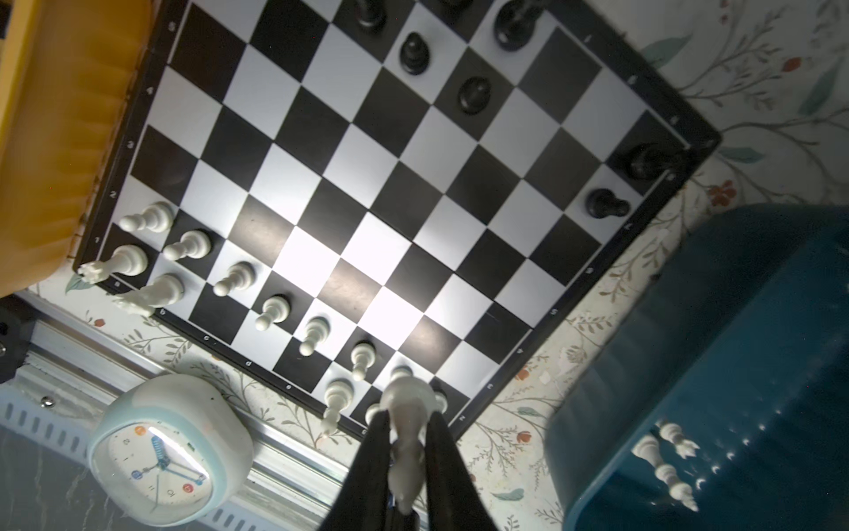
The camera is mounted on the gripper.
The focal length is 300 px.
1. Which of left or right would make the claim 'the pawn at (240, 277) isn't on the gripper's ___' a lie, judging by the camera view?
Left.
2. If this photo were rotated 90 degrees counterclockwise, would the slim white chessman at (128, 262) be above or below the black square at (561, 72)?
Below.
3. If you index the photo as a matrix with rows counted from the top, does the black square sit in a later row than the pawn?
No.
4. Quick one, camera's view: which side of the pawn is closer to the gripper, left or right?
Right.
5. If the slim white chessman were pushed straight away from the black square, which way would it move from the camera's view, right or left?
Left.
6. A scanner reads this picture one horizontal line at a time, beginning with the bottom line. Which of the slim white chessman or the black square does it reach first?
The slim white chessman.
